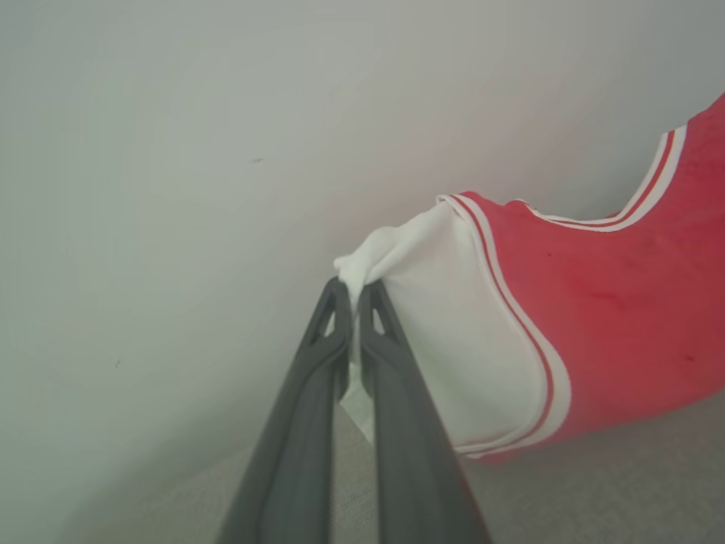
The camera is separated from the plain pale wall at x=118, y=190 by twenty-eight centimetres.
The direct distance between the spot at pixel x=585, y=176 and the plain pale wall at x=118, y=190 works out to forty-six centimetres.
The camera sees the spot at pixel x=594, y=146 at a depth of thirty-nine centimetres.
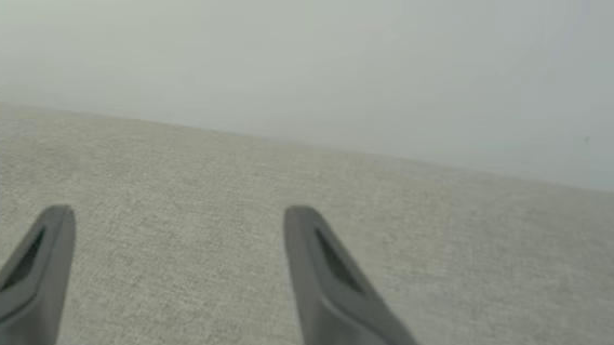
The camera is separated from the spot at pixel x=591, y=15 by forty-seven centimetres.
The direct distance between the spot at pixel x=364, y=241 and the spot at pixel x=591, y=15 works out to thirty-one centimetres.
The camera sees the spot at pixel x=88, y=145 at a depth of thirty-seven centimetres.
